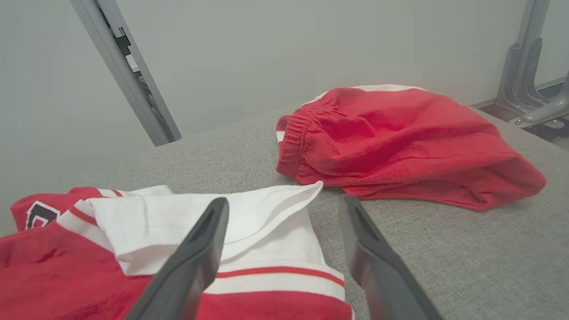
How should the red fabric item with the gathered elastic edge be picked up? Pinch a raised fold of the fabric and lift it gently, so that it does not snag or stretch.
in the picture how much farther away point column 81, row 166 is than point column 487, row 171
Report lengths in cm. A rough figure will do. Number only. 46
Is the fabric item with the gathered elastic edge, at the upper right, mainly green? No, it is mainly red.
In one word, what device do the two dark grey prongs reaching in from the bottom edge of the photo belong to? Gripper
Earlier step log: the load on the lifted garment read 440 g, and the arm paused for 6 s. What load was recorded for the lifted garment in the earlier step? It was 440 g.
